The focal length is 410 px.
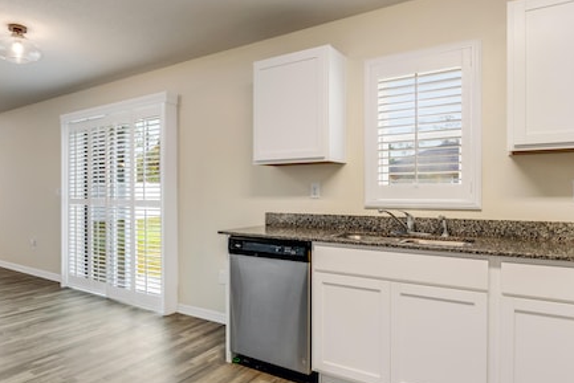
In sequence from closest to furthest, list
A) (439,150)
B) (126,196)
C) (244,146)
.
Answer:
(439,150) < (244,146) < (126,196)

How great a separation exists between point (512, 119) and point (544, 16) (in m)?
0.53

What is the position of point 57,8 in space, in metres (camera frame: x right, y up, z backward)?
(-1.63, 1.30, -2.75)

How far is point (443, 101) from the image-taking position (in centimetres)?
275

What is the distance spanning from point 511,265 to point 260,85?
199 cm

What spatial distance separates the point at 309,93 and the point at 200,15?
101 cm

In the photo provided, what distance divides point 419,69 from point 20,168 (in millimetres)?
5716

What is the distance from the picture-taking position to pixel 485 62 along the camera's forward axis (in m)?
2.66

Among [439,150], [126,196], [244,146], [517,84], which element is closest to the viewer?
[517,84]

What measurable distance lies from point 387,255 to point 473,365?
67 centimetres

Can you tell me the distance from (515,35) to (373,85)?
2.98ft

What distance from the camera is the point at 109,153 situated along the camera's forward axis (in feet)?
14.7

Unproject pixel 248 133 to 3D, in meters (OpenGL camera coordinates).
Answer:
(-0.36, 0.52, -3.62)

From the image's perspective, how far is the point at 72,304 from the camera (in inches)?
165

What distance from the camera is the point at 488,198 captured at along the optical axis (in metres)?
2.64

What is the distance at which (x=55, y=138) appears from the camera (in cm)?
525

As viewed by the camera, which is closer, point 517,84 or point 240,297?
point 517,84

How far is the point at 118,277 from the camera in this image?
4.37 m

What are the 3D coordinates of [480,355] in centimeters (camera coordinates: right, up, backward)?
(96, -82, -211)

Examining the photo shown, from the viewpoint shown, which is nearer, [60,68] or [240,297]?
[240,297]

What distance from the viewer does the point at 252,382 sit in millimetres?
2620

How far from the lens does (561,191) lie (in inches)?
97.0

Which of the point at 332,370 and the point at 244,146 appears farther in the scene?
the point at 244,146
